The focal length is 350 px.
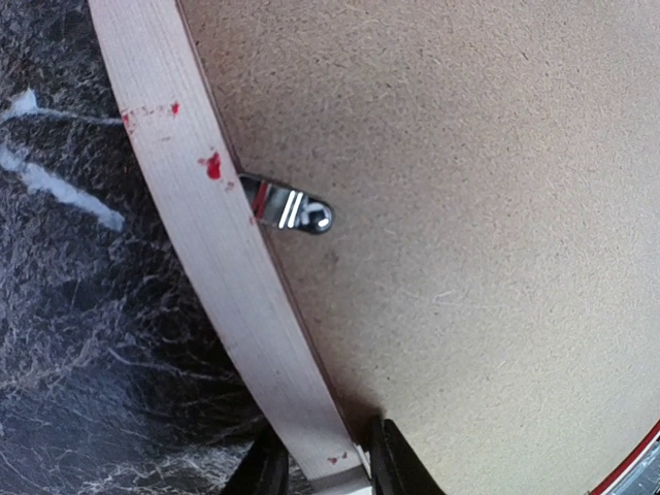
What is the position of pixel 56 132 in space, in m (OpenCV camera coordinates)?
(-0.062, -0.027, 0.064)

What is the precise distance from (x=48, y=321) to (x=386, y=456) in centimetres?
9.2

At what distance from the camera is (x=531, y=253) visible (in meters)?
0.095

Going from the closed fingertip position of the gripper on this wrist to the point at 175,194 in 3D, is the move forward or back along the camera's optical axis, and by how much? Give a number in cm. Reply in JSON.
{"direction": "back", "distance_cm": 2.4}

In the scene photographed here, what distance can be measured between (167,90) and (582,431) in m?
0.224

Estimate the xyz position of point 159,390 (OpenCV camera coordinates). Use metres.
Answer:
(-0.044, 0.039, 0.085)

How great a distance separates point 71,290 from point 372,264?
0.252 feet

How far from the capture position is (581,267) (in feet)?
0.335

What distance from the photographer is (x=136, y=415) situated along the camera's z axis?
85mm

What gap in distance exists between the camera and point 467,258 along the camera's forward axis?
91mm

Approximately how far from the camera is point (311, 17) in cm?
7.1

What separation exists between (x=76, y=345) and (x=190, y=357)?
1.27 inches

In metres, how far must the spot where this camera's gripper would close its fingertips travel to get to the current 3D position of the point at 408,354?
0.033

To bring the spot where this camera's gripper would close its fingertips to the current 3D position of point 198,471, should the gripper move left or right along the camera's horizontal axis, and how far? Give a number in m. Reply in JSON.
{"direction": "left", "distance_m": 0.042}

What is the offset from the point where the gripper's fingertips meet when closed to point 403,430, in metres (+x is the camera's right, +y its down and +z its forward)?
(0.024, 0.005, 0.010)

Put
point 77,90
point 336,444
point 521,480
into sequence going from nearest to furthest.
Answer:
1. point 77,90
2. point 336,444
3. point 521,480

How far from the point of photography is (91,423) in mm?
82

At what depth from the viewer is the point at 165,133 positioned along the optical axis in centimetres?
6.5

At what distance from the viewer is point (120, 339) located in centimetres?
7.9

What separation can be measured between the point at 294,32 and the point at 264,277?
0.185 ft

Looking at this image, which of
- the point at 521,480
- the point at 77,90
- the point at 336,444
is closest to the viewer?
the point at 77,90

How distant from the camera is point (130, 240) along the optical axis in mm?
75

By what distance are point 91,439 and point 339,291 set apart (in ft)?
0.299

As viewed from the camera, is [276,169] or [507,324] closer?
[276,169]

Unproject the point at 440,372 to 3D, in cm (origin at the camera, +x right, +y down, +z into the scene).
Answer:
(3.6, 3.7, 9.9)

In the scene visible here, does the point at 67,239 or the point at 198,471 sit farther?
the point at 198,471

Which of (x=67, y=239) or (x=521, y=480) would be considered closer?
(x=67, y=239)
